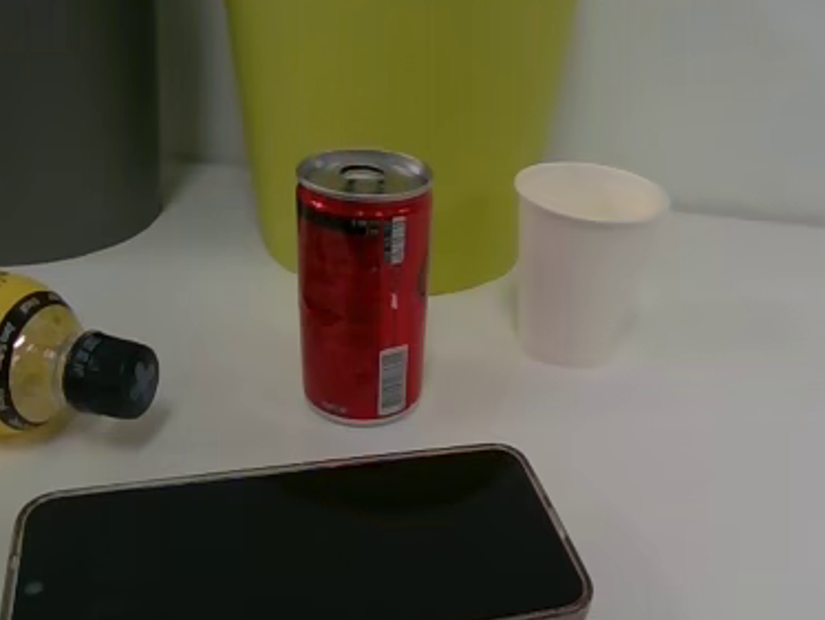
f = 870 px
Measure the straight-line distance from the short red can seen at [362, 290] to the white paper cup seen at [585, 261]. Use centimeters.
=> 10.9 cm
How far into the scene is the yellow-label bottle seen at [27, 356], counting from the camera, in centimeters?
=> 31.9 cm
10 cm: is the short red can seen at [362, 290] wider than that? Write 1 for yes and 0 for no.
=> 0
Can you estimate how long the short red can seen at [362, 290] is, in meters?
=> 0.111 m
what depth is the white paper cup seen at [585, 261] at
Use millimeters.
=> 387 mm
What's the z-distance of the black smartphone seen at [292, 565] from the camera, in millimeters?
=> 257 mm
